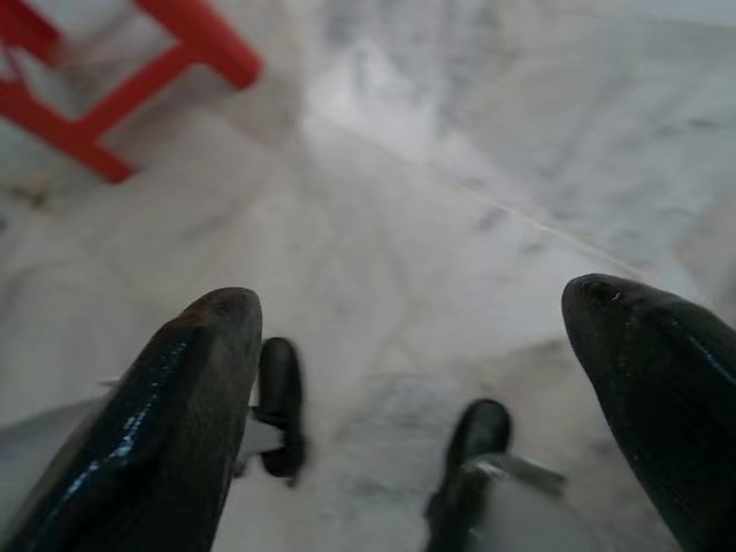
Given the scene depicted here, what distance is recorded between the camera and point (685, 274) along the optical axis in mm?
569

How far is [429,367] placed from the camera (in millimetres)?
630

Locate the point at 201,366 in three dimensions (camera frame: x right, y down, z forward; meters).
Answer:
(-0.024, 0.013, 0.067)

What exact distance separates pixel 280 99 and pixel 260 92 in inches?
1.81

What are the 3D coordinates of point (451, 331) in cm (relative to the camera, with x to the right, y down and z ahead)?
(11.1, 7.8, 62.8)

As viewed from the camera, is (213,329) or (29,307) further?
(29,307)

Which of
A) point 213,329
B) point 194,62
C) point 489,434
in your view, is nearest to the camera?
point 213,329

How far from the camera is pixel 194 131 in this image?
844mm

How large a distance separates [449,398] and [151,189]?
2.114 ft

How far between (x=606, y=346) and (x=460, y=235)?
56.6 centimetres

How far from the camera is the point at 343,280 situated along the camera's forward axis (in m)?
0.677

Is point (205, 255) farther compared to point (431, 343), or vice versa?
point (205, 255)

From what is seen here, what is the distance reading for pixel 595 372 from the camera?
0.089m

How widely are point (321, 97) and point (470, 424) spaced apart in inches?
21.42

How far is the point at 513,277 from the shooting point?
61.7cm

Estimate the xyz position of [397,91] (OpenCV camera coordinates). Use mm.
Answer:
(42, -273, 693)

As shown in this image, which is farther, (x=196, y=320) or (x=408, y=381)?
(x=408, y=381)

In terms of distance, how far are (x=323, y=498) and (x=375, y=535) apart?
0.274ft

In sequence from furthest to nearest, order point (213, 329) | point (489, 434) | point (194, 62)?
point (194, 62), point (489, 434), point (213, 329)

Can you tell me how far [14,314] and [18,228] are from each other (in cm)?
16.6

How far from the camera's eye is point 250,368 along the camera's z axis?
0.094 m

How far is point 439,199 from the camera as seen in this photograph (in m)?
0.653

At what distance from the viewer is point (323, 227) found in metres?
0.707
